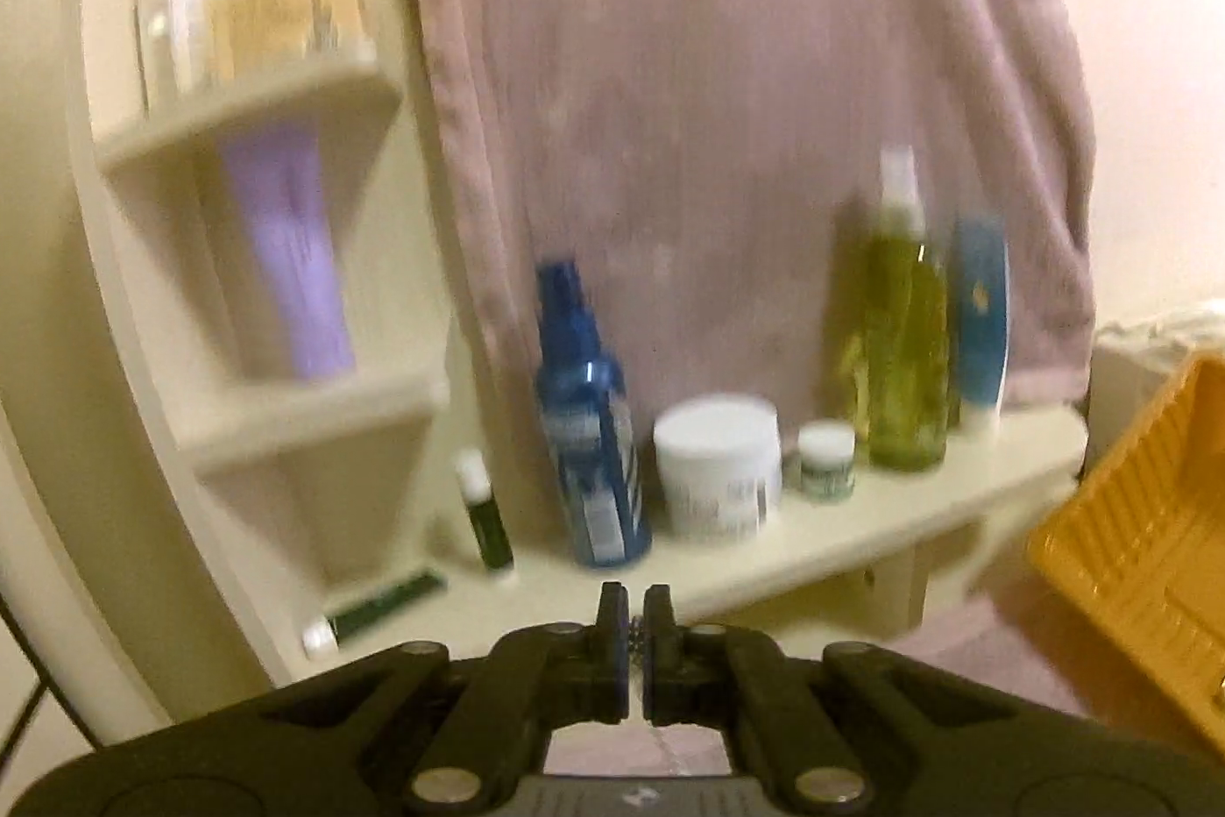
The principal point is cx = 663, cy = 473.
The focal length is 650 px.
Identify the blue spray bottle and give its position relative to the camera as x, y, z in centimetres, using the axes x right, y up, z backward. (-2.7, 2.3, -28.8)
